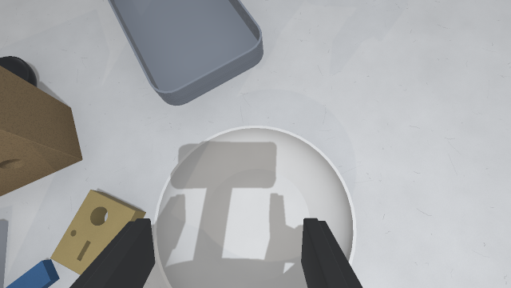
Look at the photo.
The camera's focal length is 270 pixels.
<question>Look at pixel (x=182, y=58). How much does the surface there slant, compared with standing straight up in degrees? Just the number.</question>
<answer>90</answer>
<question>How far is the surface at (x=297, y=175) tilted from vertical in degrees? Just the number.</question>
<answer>55</answer>
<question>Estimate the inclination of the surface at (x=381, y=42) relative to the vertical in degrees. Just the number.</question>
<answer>90</answer>
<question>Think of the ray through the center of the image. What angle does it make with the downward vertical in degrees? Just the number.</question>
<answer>19</answer>
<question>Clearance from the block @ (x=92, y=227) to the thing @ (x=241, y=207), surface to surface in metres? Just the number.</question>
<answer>0.03</answer>
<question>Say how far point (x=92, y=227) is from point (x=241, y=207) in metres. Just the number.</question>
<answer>0.13</answer>
